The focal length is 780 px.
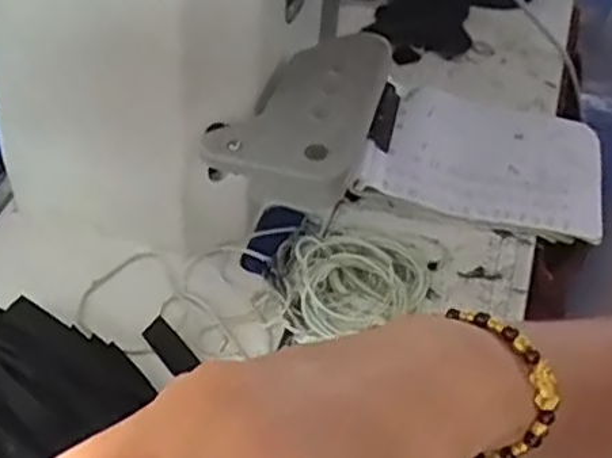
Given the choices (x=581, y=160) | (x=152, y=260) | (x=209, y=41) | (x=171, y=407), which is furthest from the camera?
(x=581, y=160)

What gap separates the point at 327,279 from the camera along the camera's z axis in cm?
42.5

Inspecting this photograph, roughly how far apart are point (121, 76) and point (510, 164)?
24.1 centimetres

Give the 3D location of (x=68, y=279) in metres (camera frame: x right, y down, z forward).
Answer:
(-0.127, 0.027, 0.417)

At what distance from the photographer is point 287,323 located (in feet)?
1.340

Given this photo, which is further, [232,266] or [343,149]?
[232,266]

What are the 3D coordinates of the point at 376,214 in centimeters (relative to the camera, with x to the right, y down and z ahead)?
(4.2, -0.8, 46.2)

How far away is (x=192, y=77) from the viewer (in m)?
0.353

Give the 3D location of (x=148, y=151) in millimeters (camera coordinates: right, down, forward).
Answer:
(-78, -39, 386)

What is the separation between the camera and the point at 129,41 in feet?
1.131

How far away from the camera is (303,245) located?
0.438 meters

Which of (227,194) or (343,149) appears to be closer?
(343,149)

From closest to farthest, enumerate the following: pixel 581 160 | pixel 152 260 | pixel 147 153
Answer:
1. pixel 147 153
2. pixel 152 260
3. pixel 581 160

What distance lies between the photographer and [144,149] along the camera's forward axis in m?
0.385

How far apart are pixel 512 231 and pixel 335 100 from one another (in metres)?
0.138

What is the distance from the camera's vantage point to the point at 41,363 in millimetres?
360

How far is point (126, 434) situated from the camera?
0.175 meters

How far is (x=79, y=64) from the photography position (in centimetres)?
36.2

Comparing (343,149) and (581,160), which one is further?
(581,160)

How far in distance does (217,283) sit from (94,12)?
0.505ft

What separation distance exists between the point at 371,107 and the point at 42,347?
196 millimetres

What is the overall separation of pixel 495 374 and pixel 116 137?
0.233m

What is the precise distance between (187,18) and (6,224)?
0.185 metres
